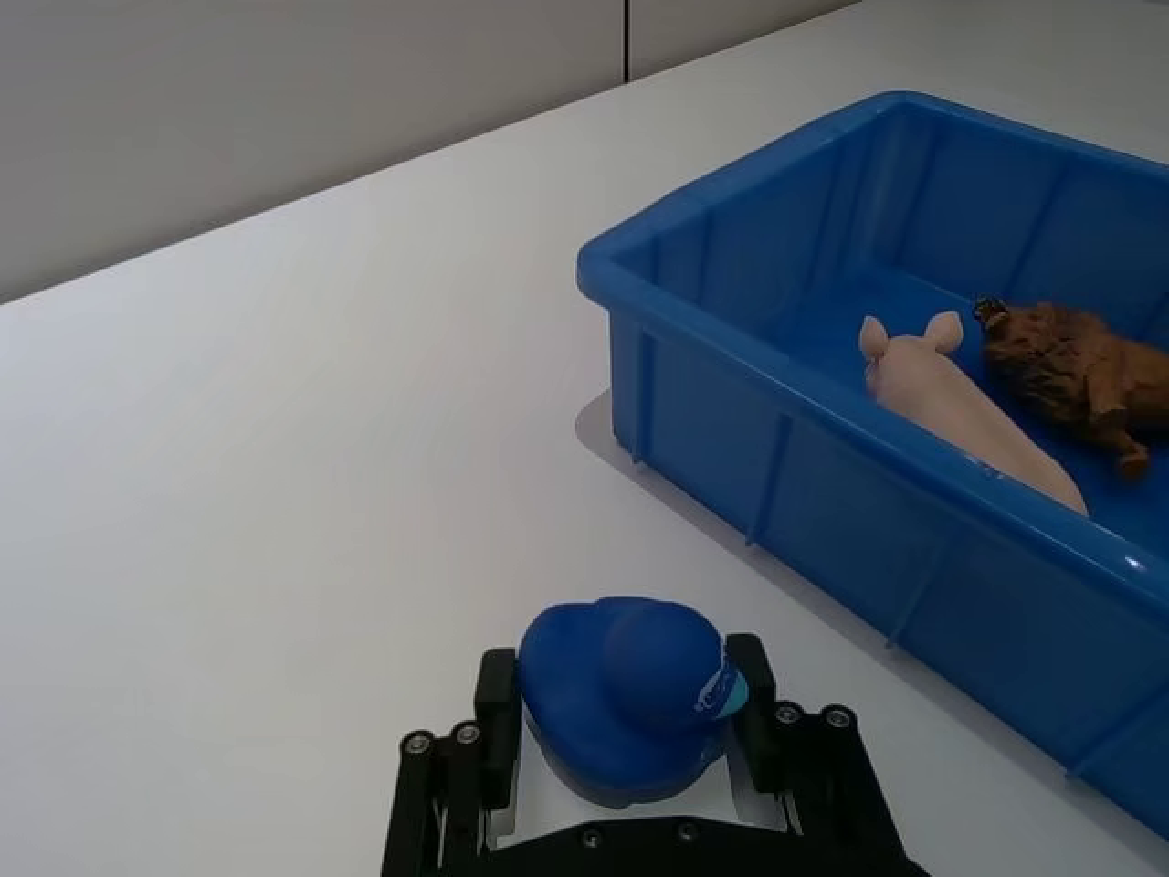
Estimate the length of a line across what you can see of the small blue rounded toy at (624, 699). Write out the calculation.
True size ≈ 5.1 cm
Edge pixels: (525, 699), (746, 699)
Size in the image = 746 - 525 = 221 px
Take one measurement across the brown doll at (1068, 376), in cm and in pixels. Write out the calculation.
True size ≈ 3.3 cm
Edge pixels: (1040, 415), (1106, 326)
Size in the image = sqrt((1106 - 1040)^2 + (415 - 326)^2) = 111 px
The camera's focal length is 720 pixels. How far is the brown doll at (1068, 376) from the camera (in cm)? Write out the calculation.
Distance from the camera = focal length * true size / size in the image = 720 * 3.3 / 111 = 21.4 cm
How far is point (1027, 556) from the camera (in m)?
0.133
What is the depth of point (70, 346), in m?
0.288
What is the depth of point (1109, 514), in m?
0.217
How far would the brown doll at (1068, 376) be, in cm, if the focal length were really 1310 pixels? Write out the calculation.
Distance from the camera = focal length * true size / size in the image = 1310 * 3.3 / 111 = 38.9 cm
